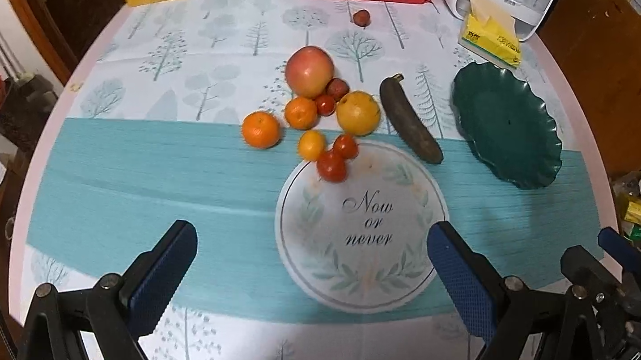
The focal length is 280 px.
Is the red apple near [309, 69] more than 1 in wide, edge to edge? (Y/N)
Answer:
Y
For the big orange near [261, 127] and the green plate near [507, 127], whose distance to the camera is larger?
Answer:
The green plate
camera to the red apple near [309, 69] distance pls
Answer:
Approximately 0.327 m
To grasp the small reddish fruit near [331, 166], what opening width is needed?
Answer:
Approximately 0.032 m
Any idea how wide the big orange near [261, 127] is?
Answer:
Approximately 0.045 m
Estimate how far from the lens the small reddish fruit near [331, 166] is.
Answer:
Approximately 0.298 m
